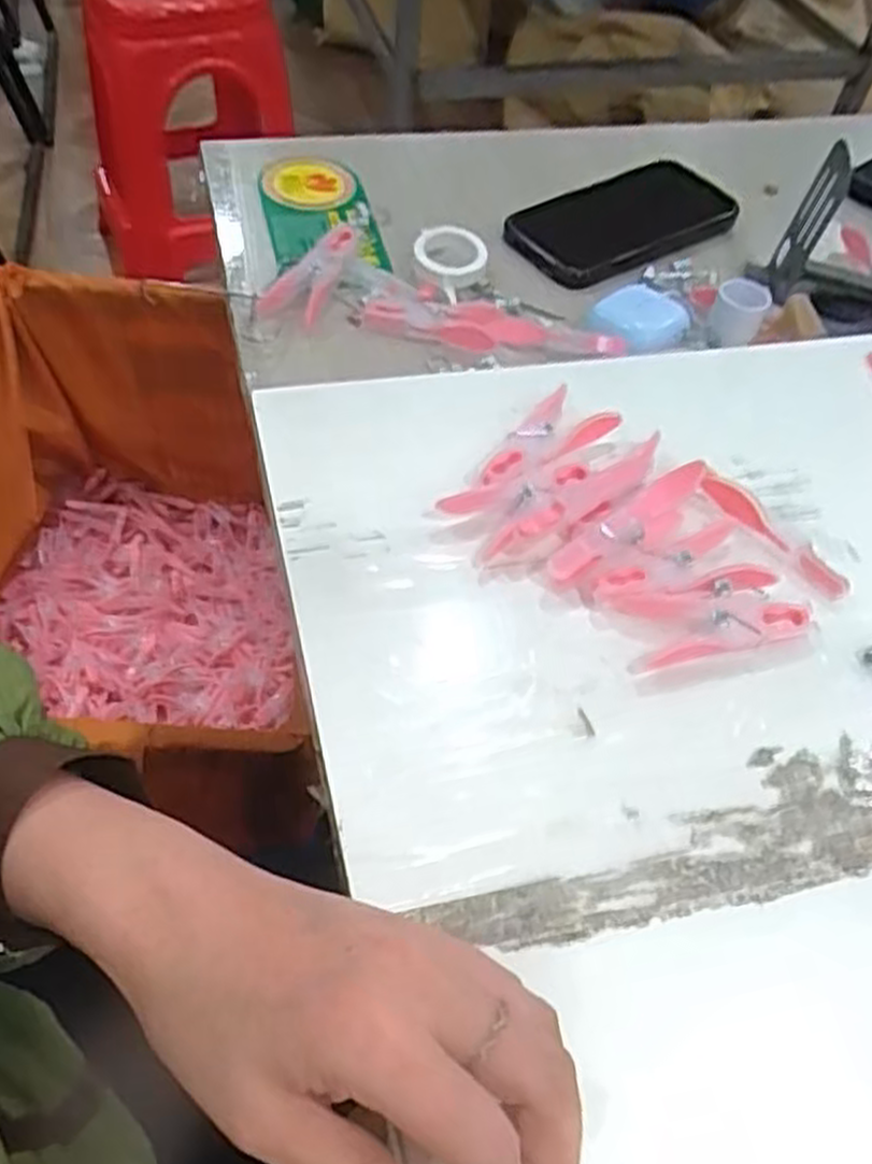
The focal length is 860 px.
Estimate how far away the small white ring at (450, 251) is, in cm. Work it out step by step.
Opposite edges: (412, 254), (489, 254)
Actual span parallel to the image plane ≈ 4.5 cm
Span in pixels = 489 − 412 = 77 px
Distance from the camera = focal length × actual span / span in pixels = 860 × 4.5 / 77 = 50.3 cm
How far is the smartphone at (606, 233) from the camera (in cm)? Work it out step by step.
Opposite edges: (527, 261), (720, 188)
Actual span parallel to the image plane ≈ 13.2 cm
Span in pixels = √((720 − 527)² + (261 − 188)²) = 206 px
Distance from the camera = focal length × actual span / span in pixels = 860 × 13.2 / 206 = 55.1 cm
